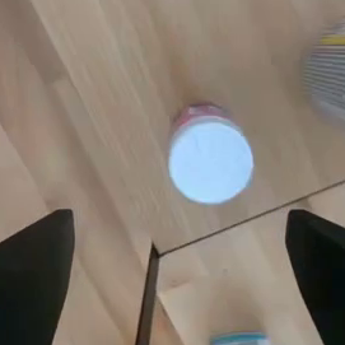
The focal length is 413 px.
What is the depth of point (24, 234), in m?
0.087
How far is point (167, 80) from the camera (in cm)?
25.6
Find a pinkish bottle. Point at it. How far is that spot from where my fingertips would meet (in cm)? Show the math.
Where the fingertips would meet: at (186, 225), depth ≈ 10.9 cm
Pinkish bottle: at (210, 162), depth ≈ 18.6 cm
Ahead = object depth - fingertip depth = 18.6 - 10.9 = 7.7 cm
Right of the fingertips ≈ 1.8 cm
Down from the fingertips ≈ -1.6 cm
Straight-line distance = √(ahead² + right² + down²) = √(7.7² + 1.8² + (-1.6)²) = 8.1 cm
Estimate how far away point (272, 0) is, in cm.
24.0
